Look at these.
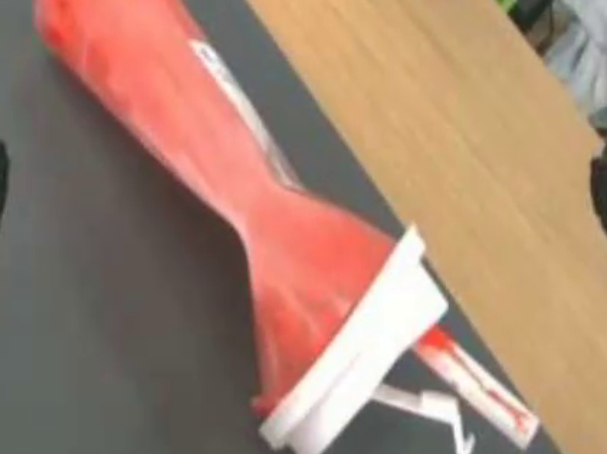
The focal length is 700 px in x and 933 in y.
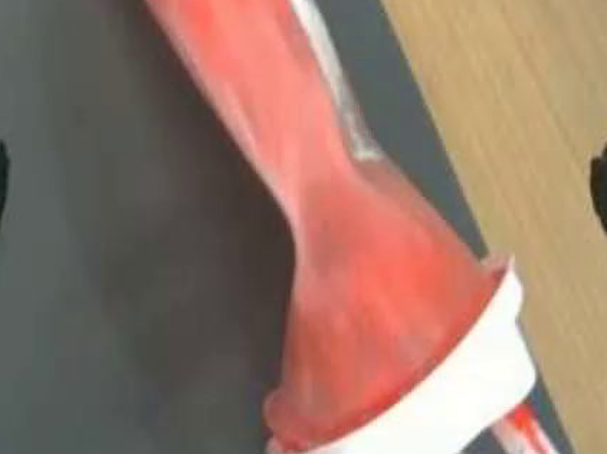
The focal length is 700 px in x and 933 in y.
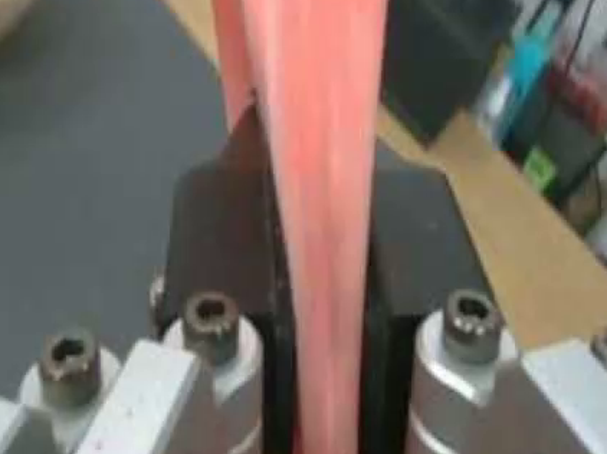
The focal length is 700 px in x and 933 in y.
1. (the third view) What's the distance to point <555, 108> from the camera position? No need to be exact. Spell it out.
one hundred fifteen centimetres
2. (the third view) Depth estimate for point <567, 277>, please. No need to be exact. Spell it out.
sixty-six centimetres
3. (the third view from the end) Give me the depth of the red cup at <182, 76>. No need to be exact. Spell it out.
twenty-eight centimetres
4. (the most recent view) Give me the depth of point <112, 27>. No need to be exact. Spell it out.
fifty-four centimetres
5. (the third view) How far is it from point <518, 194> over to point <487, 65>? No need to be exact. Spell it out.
twelve centimetres
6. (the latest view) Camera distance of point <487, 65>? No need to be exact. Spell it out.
sixty-two centimetres
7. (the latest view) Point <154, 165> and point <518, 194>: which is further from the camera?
point <518, 194>
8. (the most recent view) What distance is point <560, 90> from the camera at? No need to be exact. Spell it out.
one hundred fourteen centimetres
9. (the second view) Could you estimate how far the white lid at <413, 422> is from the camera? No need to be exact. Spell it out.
eighteen centimetres
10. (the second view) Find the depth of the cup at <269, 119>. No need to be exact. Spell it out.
nineteen centimetres
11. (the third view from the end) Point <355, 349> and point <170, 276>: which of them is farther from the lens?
point <170, 276>
